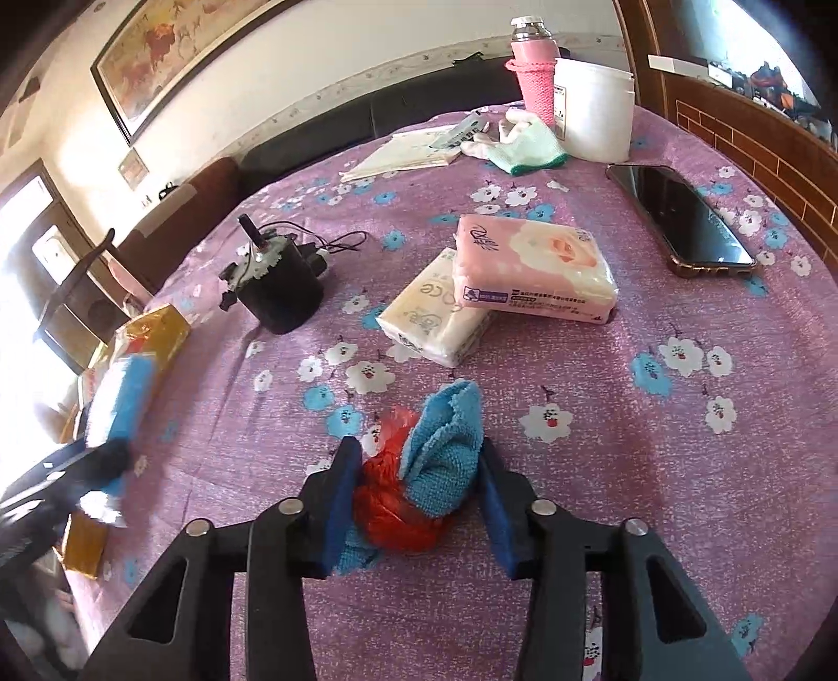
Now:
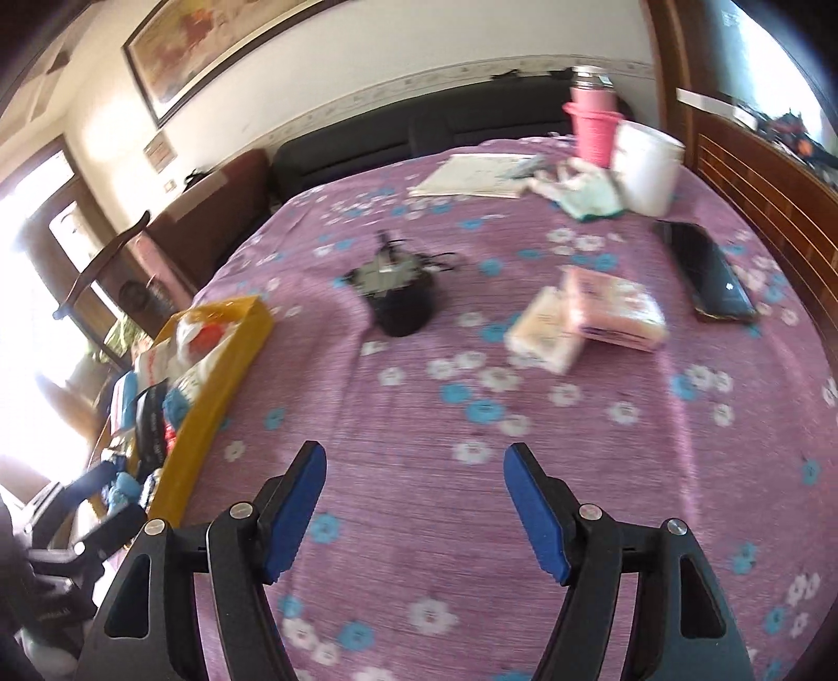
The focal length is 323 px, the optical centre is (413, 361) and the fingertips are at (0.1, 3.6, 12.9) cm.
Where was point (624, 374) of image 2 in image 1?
[552, 360]
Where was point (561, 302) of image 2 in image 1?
[452, 265]
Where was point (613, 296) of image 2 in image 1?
[522, 244]
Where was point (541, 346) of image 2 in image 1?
[419, 327]
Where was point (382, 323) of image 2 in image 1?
[260, 320]
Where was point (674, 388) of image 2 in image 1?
[634, 377]
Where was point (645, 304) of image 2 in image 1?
[583, 254]
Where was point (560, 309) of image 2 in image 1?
[451, 274]
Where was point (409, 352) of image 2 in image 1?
[285, 351]
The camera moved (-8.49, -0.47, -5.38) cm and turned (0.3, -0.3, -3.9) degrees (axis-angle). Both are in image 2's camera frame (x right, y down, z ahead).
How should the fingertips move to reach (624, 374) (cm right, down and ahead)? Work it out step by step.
Match in image 1: (552, 360)
Lens distortion: too large to triangulate
Estimated depth ~ 19.4 cm
Right of the camera ~ 14.9 cm
Down from the camera ~ 0.9 cm
From the fingertips = (right, down, depth) - fingertips = (14.9, 0.9, 19.4) - (0.1, 3.6, 12.9) = (14.8, -2.7, 6.5) cm
Between the fingers? no
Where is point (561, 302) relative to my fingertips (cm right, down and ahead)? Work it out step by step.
Match in image 1: (452, 265)
Lens distortion: too large to triangulate
Estimated depth ~ 22.6 cm
Right of the camera ~ 11.3 cm
Down from the camera ~ -4.6 cm
From the fingertips = (right, down, depth) - fingertips = (11.3, -4.6, 22.6) - (0.1, 3.6, 12.9) = (11.2, -8.2, 9.7) cm
Between the fingers? no
